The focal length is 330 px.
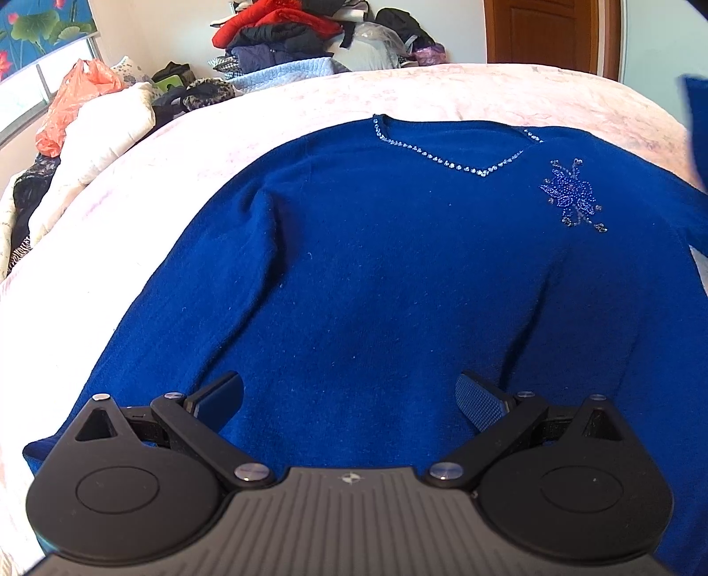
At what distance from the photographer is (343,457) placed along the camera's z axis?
0.501 feet

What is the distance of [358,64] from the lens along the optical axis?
5.060ft

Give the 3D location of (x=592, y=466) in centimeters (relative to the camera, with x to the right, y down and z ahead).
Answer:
(5.2, 3.7, 5.0)

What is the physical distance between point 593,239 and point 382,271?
18.3cm

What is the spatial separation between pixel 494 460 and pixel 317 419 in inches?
4.75

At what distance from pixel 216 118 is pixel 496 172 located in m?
0.560

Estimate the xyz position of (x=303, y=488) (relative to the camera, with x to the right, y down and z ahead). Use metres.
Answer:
(-0.009, 0.037, 0.055)

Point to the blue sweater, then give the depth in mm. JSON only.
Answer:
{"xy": [376, 275], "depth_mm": 227}

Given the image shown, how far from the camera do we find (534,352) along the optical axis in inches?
6.74

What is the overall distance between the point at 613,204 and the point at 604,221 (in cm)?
3.9

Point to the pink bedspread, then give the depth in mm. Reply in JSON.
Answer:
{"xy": [266, 115], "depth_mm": 510}

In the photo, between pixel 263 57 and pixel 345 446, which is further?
pixel 263 57

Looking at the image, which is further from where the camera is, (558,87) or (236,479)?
(558,87)

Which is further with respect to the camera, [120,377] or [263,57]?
[263,57]

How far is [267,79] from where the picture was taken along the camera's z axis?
847 mm

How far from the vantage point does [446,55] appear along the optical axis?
1813mm

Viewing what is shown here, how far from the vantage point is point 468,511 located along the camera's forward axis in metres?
0.047

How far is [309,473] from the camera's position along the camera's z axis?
60 millimetres

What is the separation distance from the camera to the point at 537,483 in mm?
50
